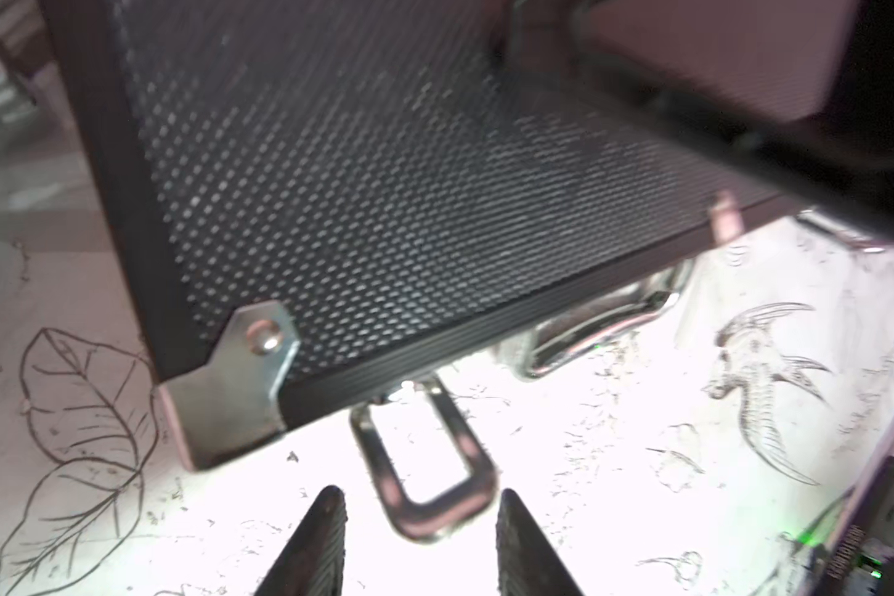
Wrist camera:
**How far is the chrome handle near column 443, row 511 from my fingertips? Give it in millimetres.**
14 millimetres away.

